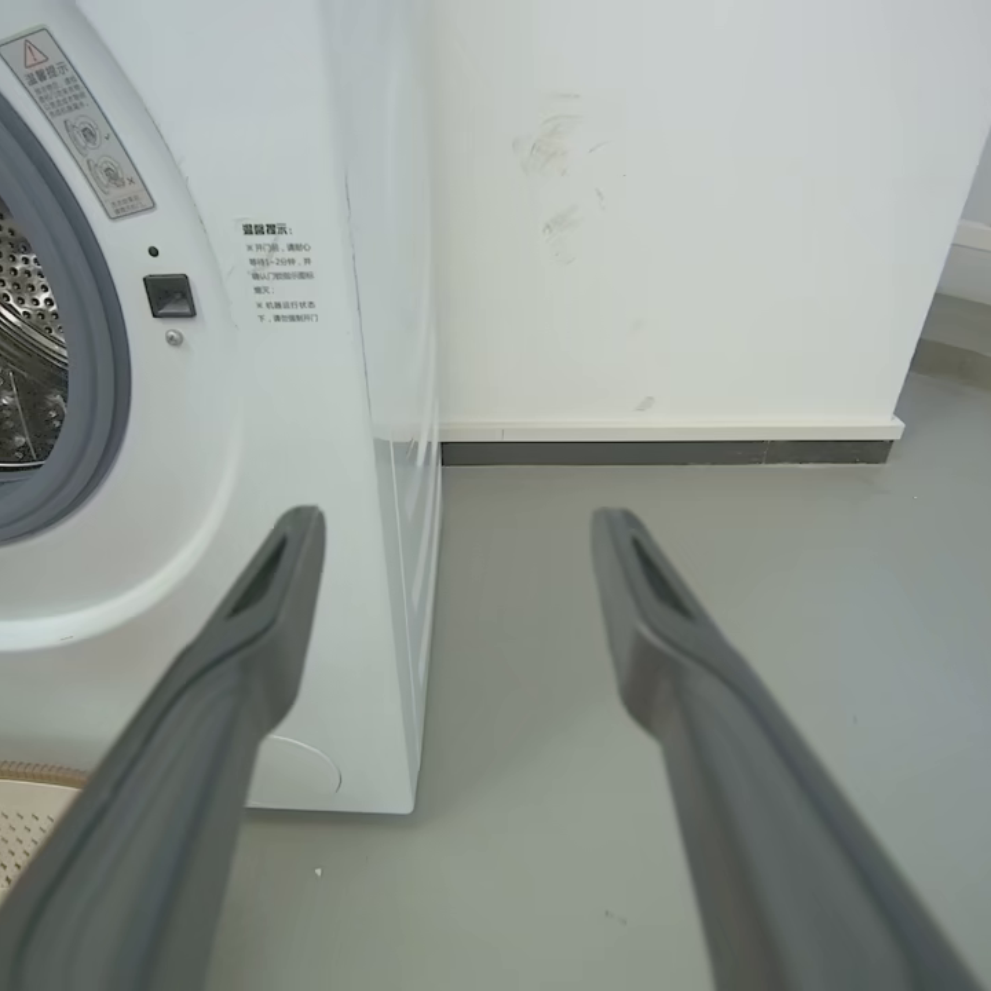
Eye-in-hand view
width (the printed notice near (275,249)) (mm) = 32
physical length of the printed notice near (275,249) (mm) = 46
